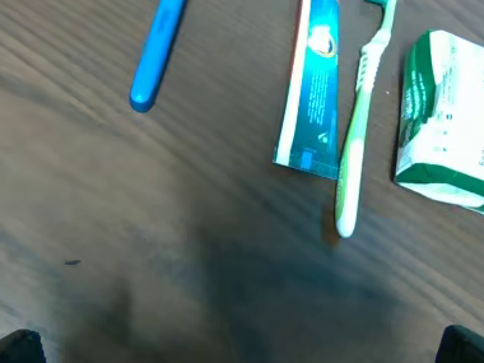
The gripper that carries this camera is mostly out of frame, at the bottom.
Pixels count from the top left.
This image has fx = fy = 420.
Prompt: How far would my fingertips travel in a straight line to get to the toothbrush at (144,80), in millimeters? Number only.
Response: 141

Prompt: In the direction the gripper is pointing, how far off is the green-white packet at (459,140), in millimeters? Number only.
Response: 111

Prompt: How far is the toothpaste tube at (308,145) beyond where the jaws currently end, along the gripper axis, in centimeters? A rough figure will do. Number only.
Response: 12

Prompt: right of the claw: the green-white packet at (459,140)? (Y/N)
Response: Y

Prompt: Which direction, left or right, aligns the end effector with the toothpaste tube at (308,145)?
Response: right

